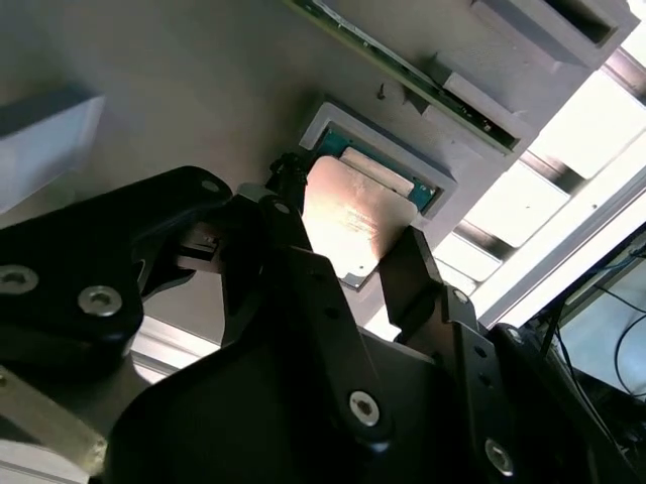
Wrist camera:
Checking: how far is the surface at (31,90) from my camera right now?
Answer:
142 mm
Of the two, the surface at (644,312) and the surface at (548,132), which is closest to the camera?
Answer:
the surface at (548,132)
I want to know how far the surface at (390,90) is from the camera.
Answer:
139 mm
